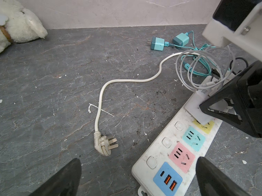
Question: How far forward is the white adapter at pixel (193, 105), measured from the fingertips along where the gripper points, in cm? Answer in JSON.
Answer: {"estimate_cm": 13}

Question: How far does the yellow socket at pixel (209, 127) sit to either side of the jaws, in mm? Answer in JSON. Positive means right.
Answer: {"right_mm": 140}

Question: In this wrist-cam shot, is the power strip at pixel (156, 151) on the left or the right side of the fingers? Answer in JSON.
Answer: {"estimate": "right"}

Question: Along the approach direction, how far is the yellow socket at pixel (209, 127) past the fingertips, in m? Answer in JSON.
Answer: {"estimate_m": 0.12}

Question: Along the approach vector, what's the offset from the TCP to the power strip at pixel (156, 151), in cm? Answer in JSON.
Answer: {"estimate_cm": 8}

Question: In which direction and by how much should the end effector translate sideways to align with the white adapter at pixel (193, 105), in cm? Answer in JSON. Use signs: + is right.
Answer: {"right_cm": 10}

